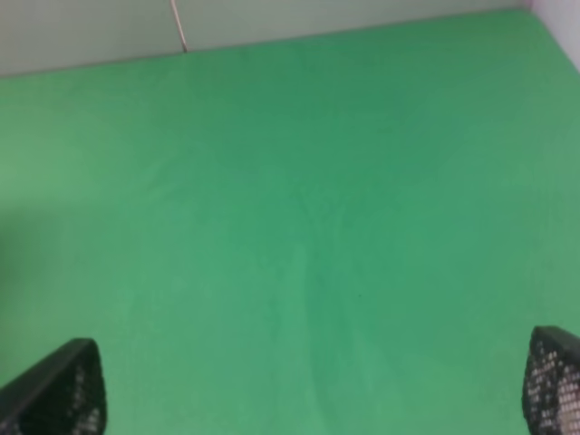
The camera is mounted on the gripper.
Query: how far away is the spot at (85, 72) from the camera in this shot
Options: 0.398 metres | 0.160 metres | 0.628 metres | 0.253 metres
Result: 0.628 metres
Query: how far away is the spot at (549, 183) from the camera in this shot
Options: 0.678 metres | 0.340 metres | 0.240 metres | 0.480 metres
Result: 0.480 metres
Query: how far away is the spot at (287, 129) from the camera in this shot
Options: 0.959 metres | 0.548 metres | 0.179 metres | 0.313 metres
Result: 0.548 metres
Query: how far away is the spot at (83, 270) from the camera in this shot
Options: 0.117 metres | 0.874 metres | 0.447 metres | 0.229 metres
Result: 0.447 metres
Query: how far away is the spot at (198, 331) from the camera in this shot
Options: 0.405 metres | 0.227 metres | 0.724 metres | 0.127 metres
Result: 0.405 metres
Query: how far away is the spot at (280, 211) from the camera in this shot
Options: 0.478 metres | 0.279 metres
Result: 0.478 metres
